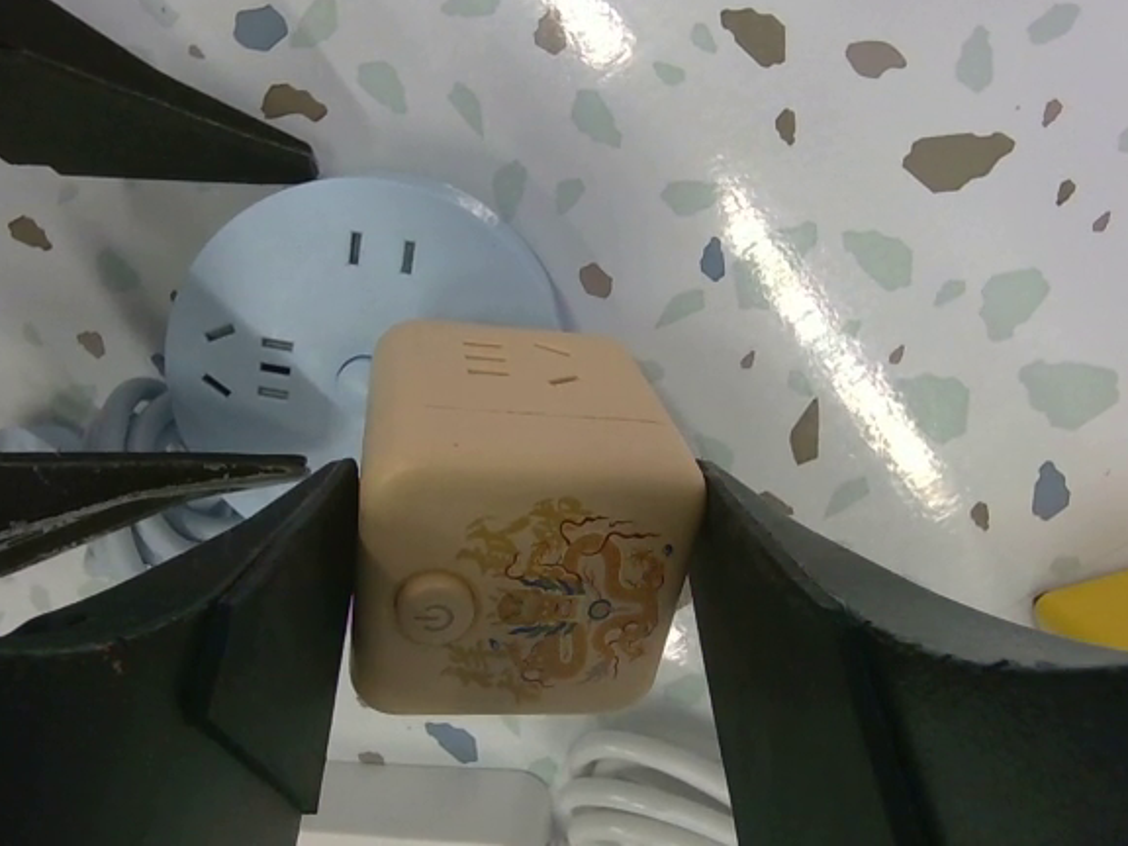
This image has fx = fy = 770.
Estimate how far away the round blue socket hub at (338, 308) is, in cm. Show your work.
True span ≈ 9.6 cm
Opposite edges: (174, 415), (490, 211)
Span in the image = sqrt((490 - 174)^2 + (415 - 211)^2) = 376 px
Depth = focal length * true span / span in the image = 770 * 9.6 / 376 = 19.7 cm
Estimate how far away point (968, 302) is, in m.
0.20
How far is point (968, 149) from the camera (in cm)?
19.0
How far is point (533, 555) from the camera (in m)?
0.12
